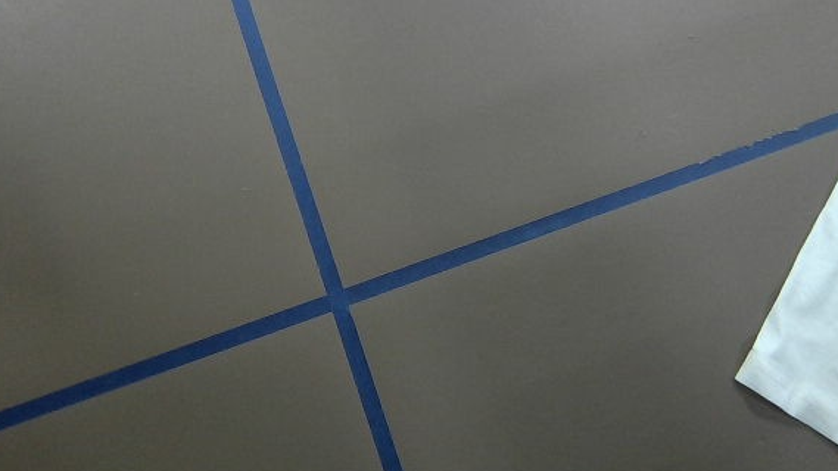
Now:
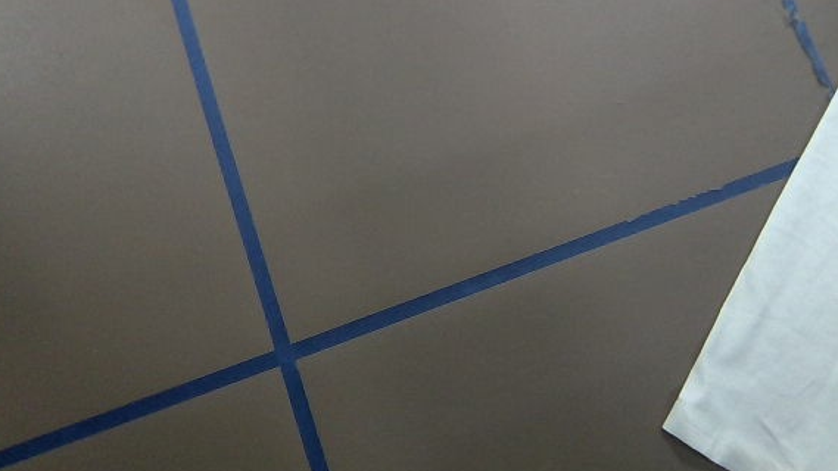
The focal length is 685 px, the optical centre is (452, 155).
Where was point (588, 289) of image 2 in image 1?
[658, 234]
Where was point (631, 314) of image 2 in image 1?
[703, 260]
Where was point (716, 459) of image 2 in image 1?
[792, 412]
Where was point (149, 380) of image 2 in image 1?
[193, 326]
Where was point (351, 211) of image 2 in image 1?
[405, 149]
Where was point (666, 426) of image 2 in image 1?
[739, 377]
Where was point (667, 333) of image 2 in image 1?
[741, 281]
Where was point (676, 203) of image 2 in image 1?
[751, 144]
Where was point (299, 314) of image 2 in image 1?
[353, 257]
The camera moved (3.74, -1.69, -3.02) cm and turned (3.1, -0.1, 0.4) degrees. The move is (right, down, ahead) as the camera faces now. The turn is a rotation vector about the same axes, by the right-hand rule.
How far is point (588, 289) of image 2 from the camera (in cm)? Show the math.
Same point in image 1: (658, 234)
Lens distortion: small
With the camera's turn undone = (658, 234) rotated by (-3.1, 0.1, -0.4) degrees = (662, 270)
Disparity in x = 662 − 588 = 74 px
Pixels from centre = 662 − 452 = 210 px
Depth = (focal length × move right − pixels from centre × move ahead) / disparity = (685 × 3.74 − 210 × (-3.02)) / 74 = (2561.9 − (-634.2)) / 74 = 3196.1 / 74 = 43.2 cm
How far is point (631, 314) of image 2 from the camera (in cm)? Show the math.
Same point in image 1: (703, 260)
Lens distortion: small
With the camera's turn undone = (703, 260) rotated by (-3.1, 0.1, -0.4) degrees = (708, 297)
Disparity in x = 708 − 631 = 77 px
Pixels from centre = 708 − 452 = 256 px
Depth = (focal length × move right − pixels from centre × move ahead) / disparity = (685 × 3.74 − 256 × (-3.02)) / 77 = (2561.9 − (-773.12)) / 77 = 3335.02 / 77 = 43.3 cm
